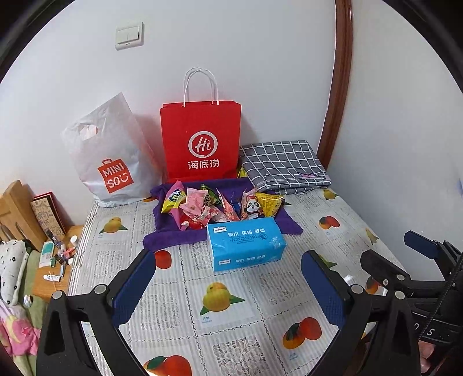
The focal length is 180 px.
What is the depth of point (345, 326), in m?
0.043
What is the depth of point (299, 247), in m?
0.410
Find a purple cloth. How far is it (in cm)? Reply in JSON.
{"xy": [167, 235], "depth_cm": 37.9}
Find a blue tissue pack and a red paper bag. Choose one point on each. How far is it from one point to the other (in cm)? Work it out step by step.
Blue tissue pack: pixel (249, 242), depth ≈ 34.5 cm
Red paper bag: pixel (200, 132), depth ≈ 46.9 cm
Offset across the image ≈ 30.0 cm
Depth offset = 46.9 - 34.5 = 12.4 cm
Total distance = √(offset across the image² + depth offset²) = √(30.0² + 12.4²) = 32.5 cm
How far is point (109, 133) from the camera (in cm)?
33.8
